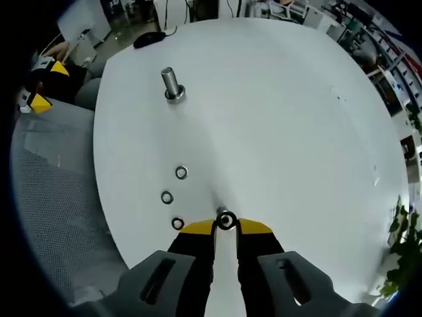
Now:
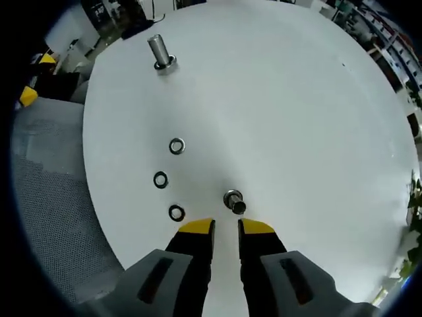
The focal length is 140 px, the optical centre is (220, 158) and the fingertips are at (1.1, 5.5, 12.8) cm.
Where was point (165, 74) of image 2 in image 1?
[175, 103]
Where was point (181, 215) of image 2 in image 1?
[182, 224]
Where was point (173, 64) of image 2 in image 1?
[182, 96]
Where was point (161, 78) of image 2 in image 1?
[170, 107]
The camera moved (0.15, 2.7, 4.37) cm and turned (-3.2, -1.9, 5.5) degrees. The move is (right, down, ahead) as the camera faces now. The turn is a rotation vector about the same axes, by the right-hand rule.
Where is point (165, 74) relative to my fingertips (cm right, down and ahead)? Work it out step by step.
Match in image 1: (175, 103)
Lens distortion: too large to triangulate
Depth ≈ 17.2 cm
Right of the camera ≈ -8.3 cm
Down from the camera ≈ -12.7 cm
Offset = (right, down, depth) - fingertips = (-8.3, -12.7, 17.2) - (1.1, 5.5, 12.8) = (-9.4, -18.2, 4.4) cm
Is that point where the fingertips would close? no
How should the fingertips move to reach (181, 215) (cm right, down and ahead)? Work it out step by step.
Match in image 1: (182, 224)
Lens distortion: too large to triangulate
Depth ≈ 13.5 cm
Right of the camera ≈ -4.1 cm
Down from the camera ≈ 6.0 cm
Offset = (right, down, depth) - fingertips = (-4.1, 6.0, 13.5) - (1.1, 5.5, 12.8) = (-5.2, 0.5, 0.7) cm
Is that point where the fingertips would close? no
